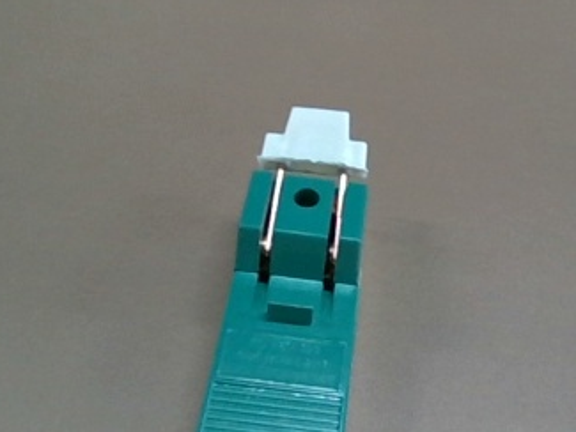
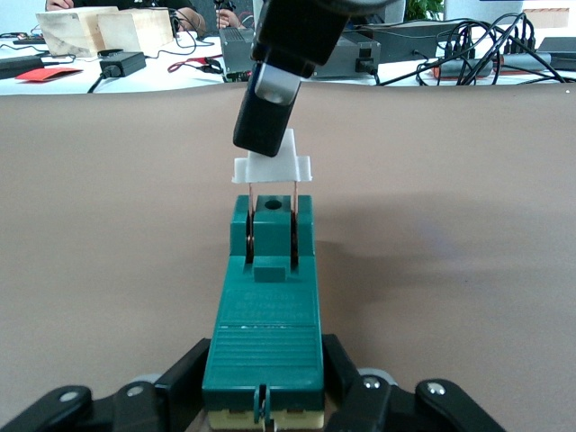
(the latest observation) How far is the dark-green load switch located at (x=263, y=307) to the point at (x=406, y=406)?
Estimated: 6 centimetres.
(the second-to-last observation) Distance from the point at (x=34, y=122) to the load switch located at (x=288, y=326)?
Estimated: 17 centimetres.
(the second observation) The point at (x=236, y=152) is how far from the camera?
I'd estimate 35 centimetres.
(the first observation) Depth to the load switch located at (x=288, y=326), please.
About 22 centimetres.
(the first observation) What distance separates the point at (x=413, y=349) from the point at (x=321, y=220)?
Roughly 6 centimetres in a straight line.
